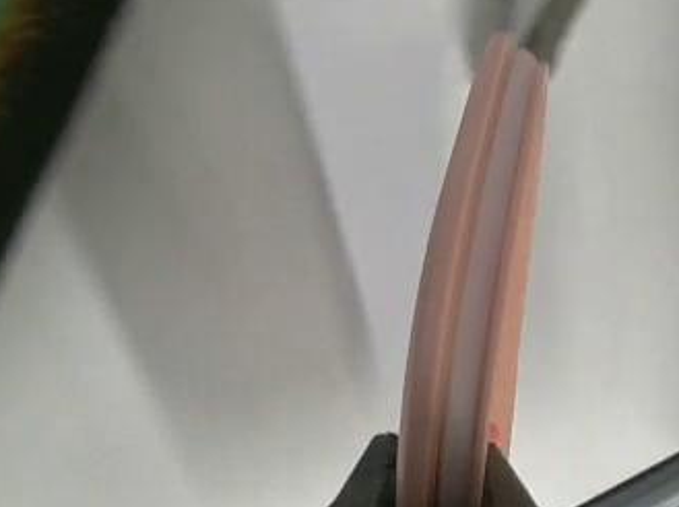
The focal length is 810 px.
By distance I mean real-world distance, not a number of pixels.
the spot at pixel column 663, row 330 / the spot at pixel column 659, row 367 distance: 20 millimeters.
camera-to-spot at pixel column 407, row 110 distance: 294 millimeters.
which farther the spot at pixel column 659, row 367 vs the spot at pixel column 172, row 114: The spot at pixel column 659, row 367.
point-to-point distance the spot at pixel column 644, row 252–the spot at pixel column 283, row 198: 169 millimeters.
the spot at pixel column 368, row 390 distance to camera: 319 millimeters.
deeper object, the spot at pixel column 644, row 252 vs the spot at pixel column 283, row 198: The spot at pixel column 644, row 252.
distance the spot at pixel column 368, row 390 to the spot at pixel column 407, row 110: 109 millimeters.
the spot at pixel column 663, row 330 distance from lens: 368 millimeters.
